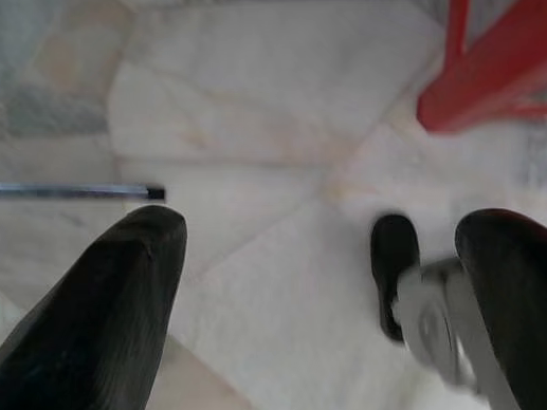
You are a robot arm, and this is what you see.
Tell me the distance from the viewpoint to the floor seen at 270,93. In inches, please. Digits only. -> 25.6
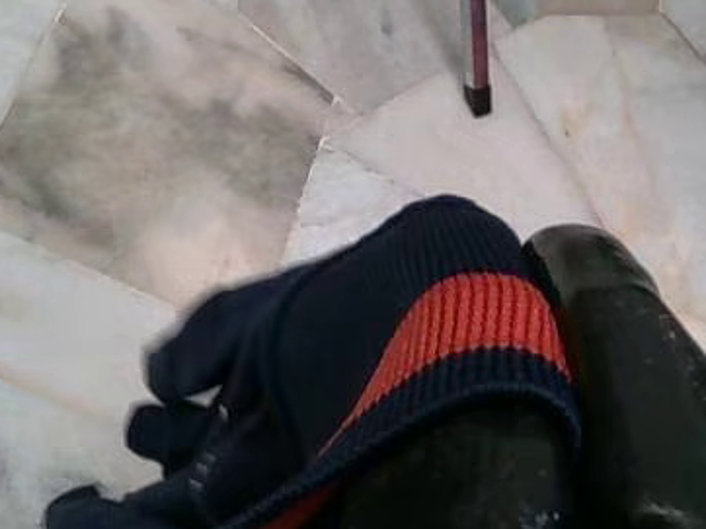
Tell me the distance from the viewpoint to pixel 199,55. In inches, please. Digits only. -> 34.0
